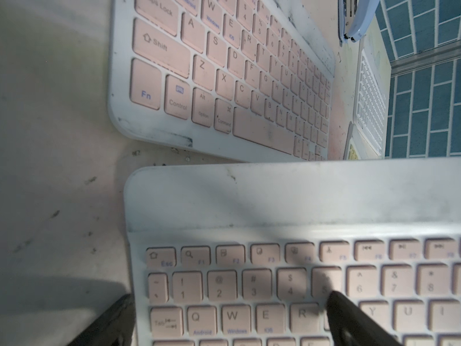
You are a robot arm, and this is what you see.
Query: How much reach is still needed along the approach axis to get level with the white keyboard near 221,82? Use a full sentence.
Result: Only counting the approach direction, the white keyboard near 221,82 is forward of the fingertip plane by 0.074 m.
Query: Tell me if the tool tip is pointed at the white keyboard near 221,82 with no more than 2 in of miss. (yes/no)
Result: No
